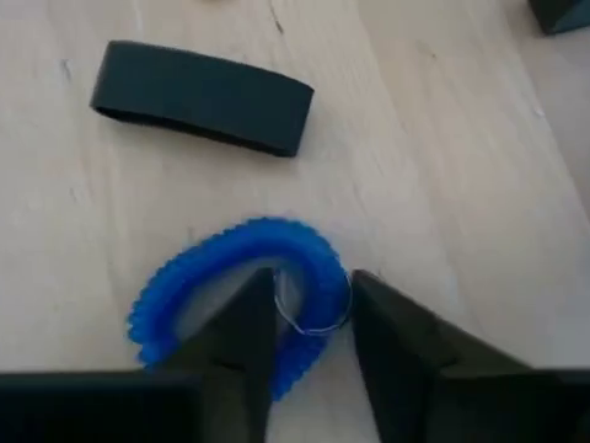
Operator: Tell me how far into the scene the blue coil at (243, 277) sits, measured from the camera.
Robot: The blue coil at (243, 277) sits about 3.8 in away.
Operator: What distance separates the blue coil at (243, 277) from pixel (327, 361)?
Robot: approx 1.1 in
Operator: Report the point-to-point distance between pixel (178, 101) and pixel (192, 299).
Robot: Best guess: 1.9 in.
Operator: What distance is pixel (311, 97) from the camera at?
Robot: Maybe 4.0 in.
